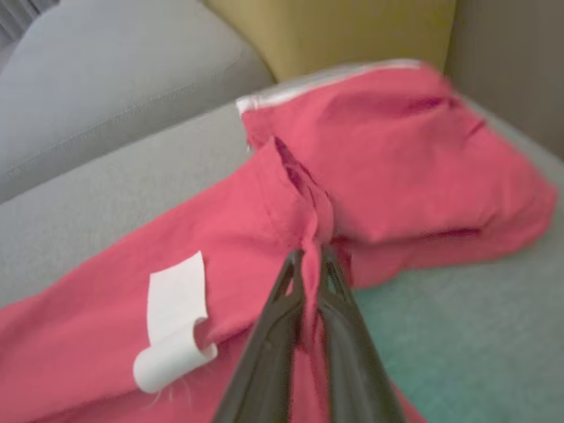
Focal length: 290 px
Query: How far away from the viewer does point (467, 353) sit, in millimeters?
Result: 127 mm or so.
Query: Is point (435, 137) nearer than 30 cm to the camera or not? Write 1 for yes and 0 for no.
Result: 1
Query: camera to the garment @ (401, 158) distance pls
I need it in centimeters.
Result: It's roughly 18 cm from the lens.
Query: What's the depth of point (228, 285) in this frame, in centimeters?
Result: Approximately 14 cm.
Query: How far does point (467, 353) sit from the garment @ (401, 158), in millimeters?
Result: Looks like 115 mm.
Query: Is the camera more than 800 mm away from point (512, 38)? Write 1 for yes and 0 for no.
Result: 0
